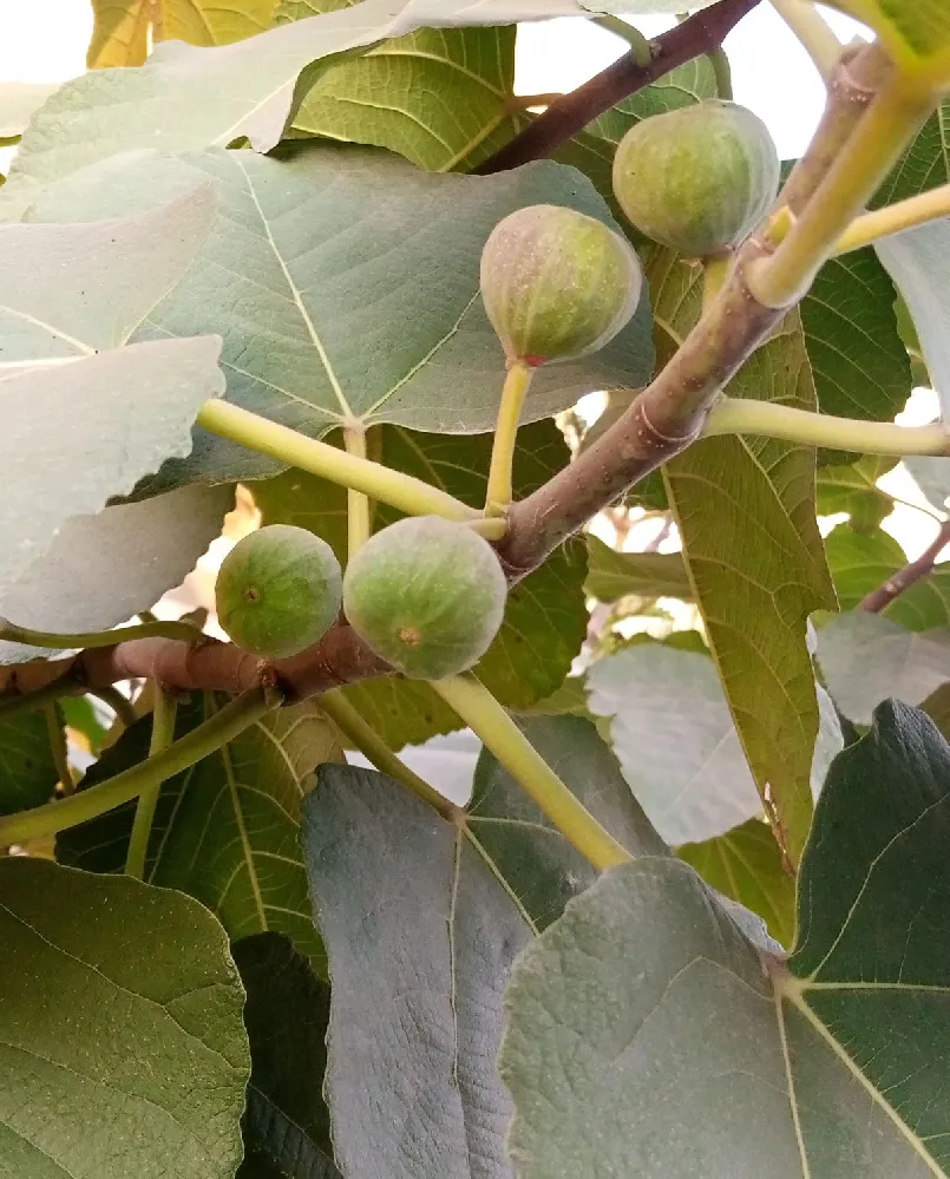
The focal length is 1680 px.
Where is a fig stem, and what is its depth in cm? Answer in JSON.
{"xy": [332, 462], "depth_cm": 39.6}
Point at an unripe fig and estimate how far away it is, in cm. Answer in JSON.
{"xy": [426, 596], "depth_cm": 36.4}
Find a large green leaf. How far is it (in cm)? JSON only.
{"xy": [347, 290], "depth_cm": 47.0}
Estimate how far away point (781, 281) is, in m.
0.34
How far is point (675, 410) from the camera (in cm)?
36.0
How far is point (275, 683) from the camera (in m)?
0.45
